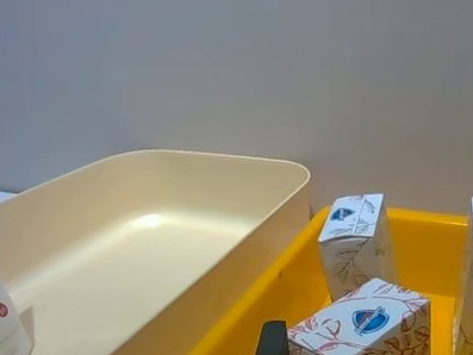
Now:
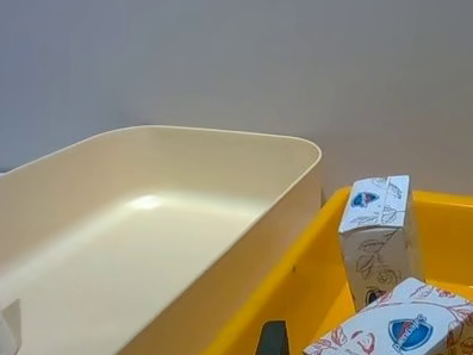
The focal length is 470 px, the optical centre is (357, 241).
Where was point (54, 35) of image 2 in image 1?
[69, 68]
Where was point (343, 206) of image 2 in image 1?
[324, 220]
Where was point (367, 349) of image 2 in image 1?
[333, 332]
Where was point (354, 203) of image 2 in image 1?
[333, 217]
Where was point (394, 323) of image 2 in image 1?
[358, 313]
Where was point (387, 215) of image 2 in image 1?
[361, 226]
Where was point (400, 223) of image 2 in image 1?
[371, 233]
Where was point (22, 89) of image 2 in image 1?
[37, 117]
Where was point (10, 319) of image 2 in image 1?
[25, 323]
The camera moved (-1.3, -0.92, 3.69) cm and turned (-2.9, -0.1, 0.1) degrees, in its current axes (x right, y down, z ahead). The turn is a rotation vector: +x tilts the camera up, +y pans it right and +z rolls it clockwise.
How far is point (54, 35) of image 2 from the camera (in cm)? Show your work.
Same point in image 1: (69, 68)
Lens distortion: small
Corrected for the turn = (69, 68) rotated by (2.9, 0.1, -0.1) degrees = (64, 41)
Parallax in x = 64 - 54 = 10 px
Pixels from centre = 64 - 357 = -293 px
Depth = (focal length · move right - pixels from centre · move ahead) / parallax = (470 · (-1.3) - (-293) · 3.69) / 10 = (-611 - (-1081.17)) / 10 = 470.17 / 10 = 47.0 cm
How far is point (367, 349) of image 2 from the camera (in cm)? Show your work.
Same point in image 1: (333, 332)
Lens distortion: small
Corrected for the turn = (333, 332) rotated by (2.9, 0.1, -0.1) degrees = (334, 308)
Parallax in y = 308 - 349 = -41 px
Pixels from centre = 308 - 241 = 67 px
Depth = (focal length · move down - pixels from centre · move ahead) / parallax = (470 · (-0.92) - 67 · 3.69) / (-41) = (-432.4 - 247.23) / (-41) = -679.63 / (-41) = 16.6 cm
